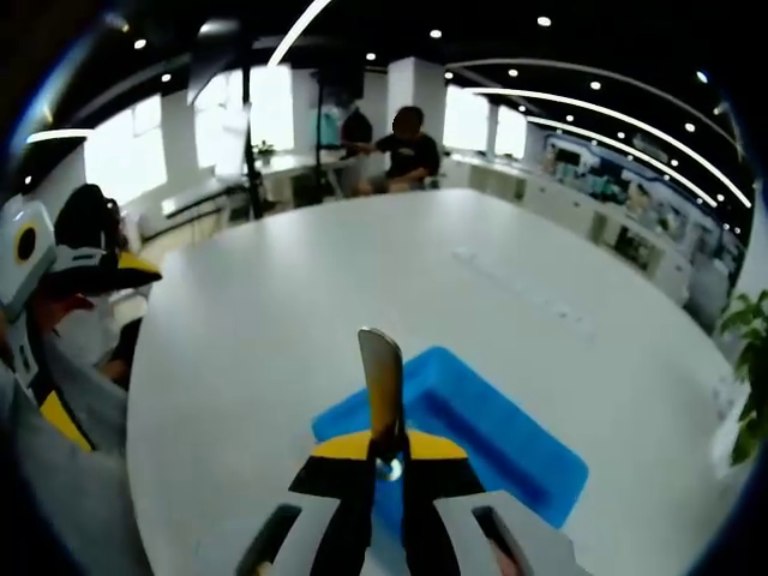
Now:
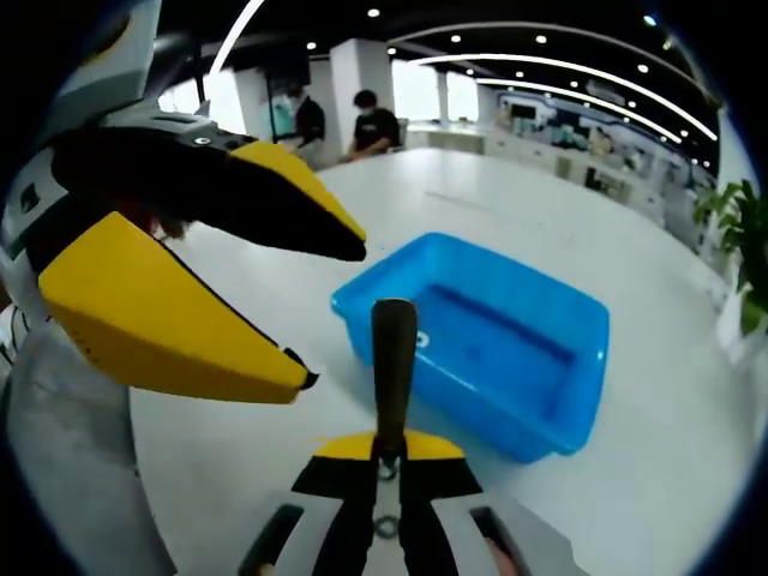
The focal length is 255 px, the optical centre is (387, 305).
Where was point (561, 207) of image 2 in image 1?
[590, 288]
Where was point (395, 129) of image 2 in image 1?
[436, 159]
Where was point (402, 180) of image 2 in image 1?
[433, 226]
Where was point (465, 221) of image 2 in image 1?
[485, 302]
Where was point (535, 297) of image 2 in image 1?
[524, 439]
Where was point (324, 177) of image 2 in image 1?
[355, 207]
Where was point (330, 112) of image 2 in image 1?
[379, 128]
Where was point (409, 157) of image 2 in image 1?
[445, 198]
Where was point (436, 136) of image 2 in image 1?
[478, 170]
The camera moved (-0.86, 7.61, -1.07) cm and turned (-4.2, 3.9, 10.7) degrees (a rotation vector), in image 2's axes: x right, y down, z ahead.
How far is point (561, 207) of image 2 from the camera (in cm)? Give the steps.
Same point in image 1: (590, 288)
Lens distortion: too large to triangulate
Depth ~ 43.5 cm
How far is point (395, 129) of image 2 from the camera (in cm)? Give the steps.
Same point in image 1: (436, 159)
Lens distortion: too large to triangulate
Depth ~ 177.4 cm
